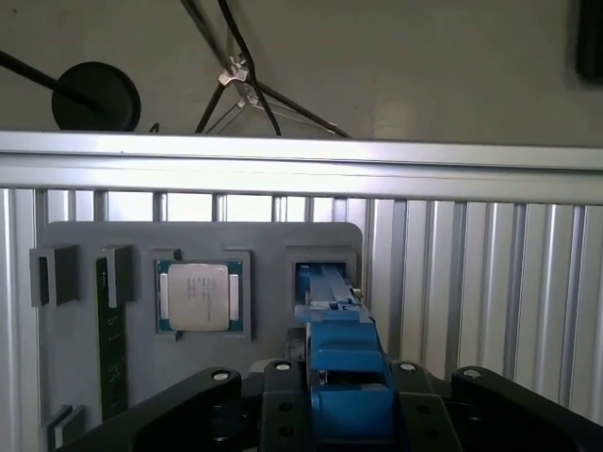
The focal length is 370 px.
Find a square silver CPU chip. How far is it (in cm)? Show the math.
Location: (198, 286)
Edges: (198, 264), (198, 330)
Size in pixels = 330 − 264 = 66 px
True size ≈ 4.2 cm
Distance = focal length × true size ÷ size in pixels = 370 × 4.2 ÷ 66 = 23.5 cm
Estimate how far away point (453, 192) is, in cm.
25.0
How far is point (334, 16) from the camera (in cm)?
103.0
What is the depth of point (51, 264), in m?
0.218
